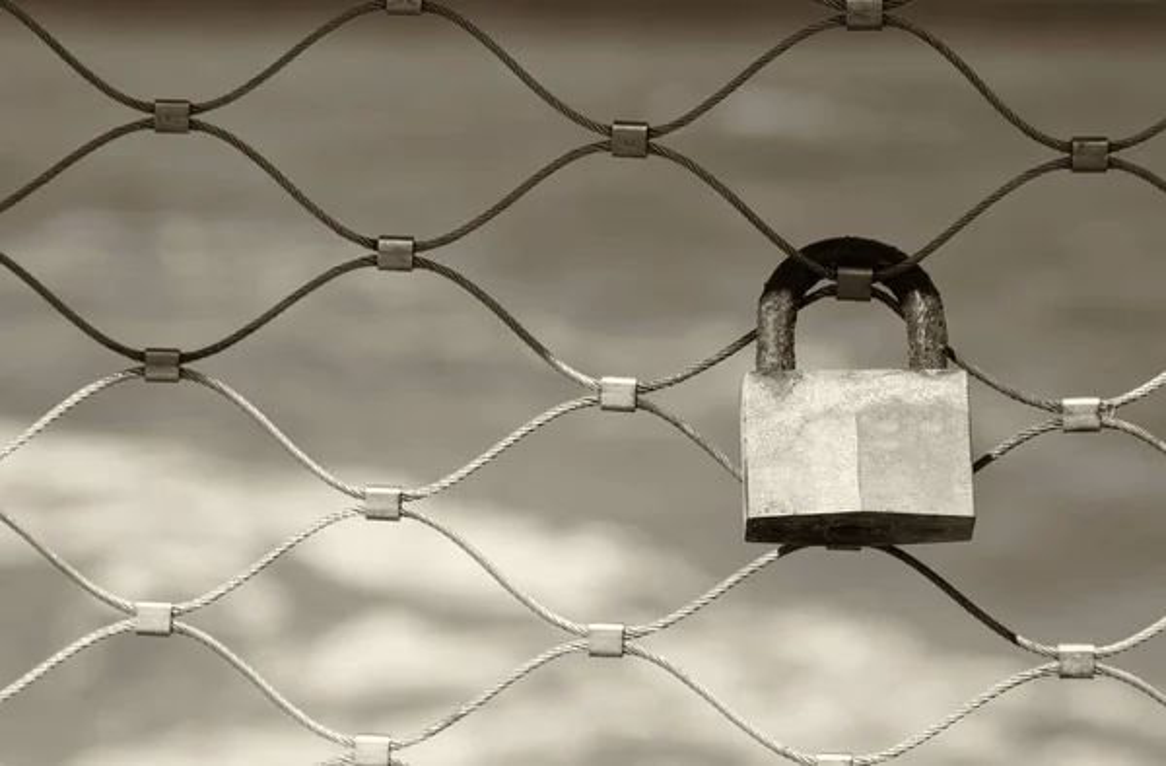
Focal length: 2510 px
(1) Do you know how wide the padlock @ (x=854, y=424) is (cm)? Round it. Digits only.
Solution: 4
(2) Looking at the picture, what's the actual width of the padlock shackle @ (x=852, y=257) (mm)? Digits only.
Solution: 33
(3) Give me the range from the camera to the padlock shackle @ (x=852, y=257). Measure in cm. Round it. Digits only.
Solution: 46
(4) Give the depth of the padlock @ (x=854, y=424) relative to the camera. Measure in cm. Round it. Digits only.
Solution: 43
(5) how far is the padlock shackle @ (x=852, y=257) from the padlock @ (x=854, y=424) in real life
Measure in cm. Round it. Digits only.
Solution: 4
